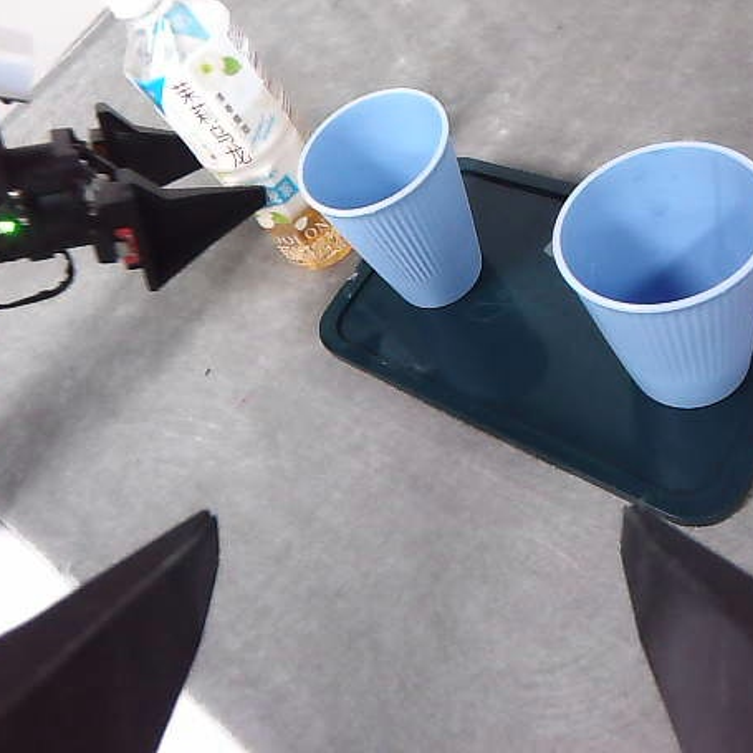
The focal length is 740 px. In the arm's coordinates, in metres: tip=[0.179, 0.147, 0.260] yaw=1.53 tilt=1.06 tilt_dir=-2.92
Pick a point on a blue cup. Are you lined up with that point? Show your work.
Blue cup: pixel (379, 166)
Going straight down, the gripper lands at: (661, 751)
Error right in the image ≈ -0.088 m
Error up in the image ≈ 0.286 m
Image right, in the arm's axes = (cos(yaw), sin(yaw)) = (cos(1.53), sin(1.53)) = (0.041, 0.999)
Image up, in the arm's axes = (-sin(yaw), cos(yaw)) = (-0.999, 0.041)
Move = error right * image right + error up * image up = -0.088 * (0.041, 0.999) + 0.286 * (-0.999, 0.041) = (-0.289, -0.076) m
New position = tip + move = (0.179, 0.147) + (-0.289, -0.076) = (-0.110, 0.071) m
Distance to move = sqrt((-0.289)^2 + (-0.076)^2) = 0.299 m
Lined up (within 0.02 m)? 0.299 >= 0.02, so no
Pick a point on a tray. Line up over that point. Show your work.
Tray: pixel (512, 359)
Going straight down, the gripper lands at: (661, 751)
Error right in the image ≈ -0.043 m
Error up in the image ≈ 0.192 m
Image right, in the arm's axes = (cos(yaw), sin(yaw)) = (cos(1.53), sin(1.53)) = (0.041, 0.999)
Image up, in the arm's axes = (-sin(yaw), cos(yaw)) = (-0.999, 0.041)
Move = error right * image right + error up * image up = -0.043 * (0.041, 0.999) + 0.192 * (-0.999, 0.041) = (-0.194, -0.035) m
New position = tip + move = (0.179, 0.147) + (-0.194, -0.035) = (-0.015, 0.112) m
Distance to move = sqrt((-0.194)^2 + (-0.035)^2) = 0.197 m
Already lined up (within 0.02 m)? 0.197 >= 0.02, so no
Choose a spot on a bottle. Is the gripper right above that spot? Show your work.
Bottle: pixel (192, 62)
Going straight down, the gripper lands at: (661, 751)
Error right in the image ≈ -0.150 m
Error up in the image ≈ 0.296 m
Image right, in the arm's axes = (cos(yaw), sin(yaw)) = (cos(1.53), sin(1.53)) = (0.041, 0.999)
Image up, in the arm's axes = (-sin(yaw), cos(yaw)) = (-0.999, 0.041)
Move = error right * image right + error up * image up = -0.150 * (0.041, 0.999) + 0.296 * (-0.999, 0.041) = (-0.302, -0.138) m
New position = tip + move = (0.179, 0.147) + (-0.302, -0.138) = (-0.123, 0.009) m
Distance to move = sqrt((-0.302)^2 + (-0.138)^2) = 0.332 m
Lined up (within 0.02 m)? 0.332 >= 0.02, so no
